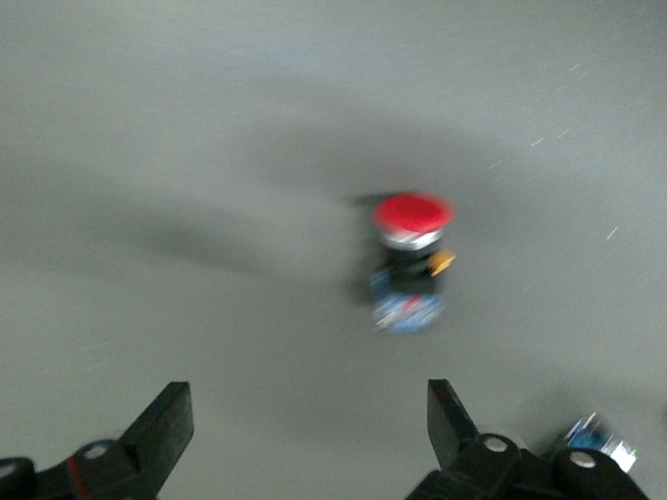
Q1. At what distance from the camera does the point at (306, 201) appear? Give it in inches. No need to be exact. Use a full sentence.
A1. In camera coordinates, the point at (306, 201) has a depth of 9 inches.

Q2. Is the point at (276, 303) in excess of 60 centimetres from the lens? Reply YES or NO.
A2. NO

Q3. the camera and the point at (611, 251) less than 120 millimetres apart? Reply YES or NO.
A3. NO

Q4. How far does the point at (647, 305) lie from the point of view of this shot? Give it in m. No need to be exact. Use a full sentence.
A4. The point at (647, 305) appears at a camera distance of 0.28 metres.

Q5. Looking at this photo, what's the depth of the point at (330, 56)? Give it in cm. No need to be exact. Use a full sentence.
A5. In camera coordinates, the point at (330, 56) has a depth of 20 centimetres.

